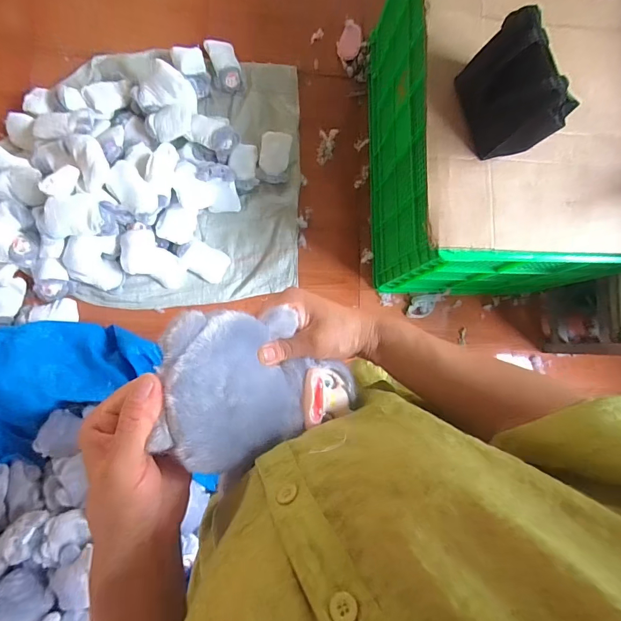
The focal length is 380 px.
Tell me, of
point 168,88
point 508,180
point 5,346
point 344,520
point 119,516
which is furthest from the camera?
point 168,88

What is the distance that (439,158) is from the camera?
881 mm

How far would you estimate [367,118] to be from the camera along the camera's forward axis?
1452 millimetres

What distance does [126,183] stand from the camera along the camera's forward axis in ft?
3.817

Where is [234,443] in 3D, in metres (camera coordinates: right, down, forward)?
(-0.052, 0.091, 0.264)

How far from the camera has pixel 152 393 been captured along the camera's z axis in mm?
243

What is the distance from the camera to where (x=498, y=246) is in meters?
0.905

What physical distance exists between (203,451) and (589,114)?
1.168 meters

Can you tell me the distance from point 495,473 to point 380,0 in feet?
5.471

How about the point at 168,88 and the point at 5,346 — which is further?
the point at 168,88

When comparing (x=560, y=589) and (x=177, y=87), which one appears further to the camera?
(x=177, y=87)

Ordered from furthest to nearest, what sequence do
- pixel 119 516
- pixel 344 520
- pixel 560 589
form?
pixel 119 516 → pixel 344 520 → pixel 560 589

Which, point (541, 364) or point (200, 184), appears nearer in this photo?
point (200, 184)

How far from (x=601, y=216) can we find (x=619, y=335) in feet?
1.411

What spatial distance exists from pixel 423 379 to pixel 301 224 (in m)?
1.121

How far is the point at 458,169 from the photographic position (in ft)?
2.945

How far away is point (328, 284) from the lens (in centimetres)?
146.2

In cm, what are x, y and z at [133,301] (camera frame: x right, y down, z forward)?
(-62.5, -3.1, 134.9)

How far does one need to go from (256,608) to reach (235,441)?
0.100 m

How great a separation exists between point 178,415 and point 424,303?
1.277 metres

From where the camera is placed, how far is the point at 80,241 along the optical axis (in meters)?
1.224

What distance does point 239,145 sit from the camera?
1323 mm

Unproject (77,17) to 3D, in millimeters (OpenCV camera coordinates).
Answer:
(-796, -998, 1299)
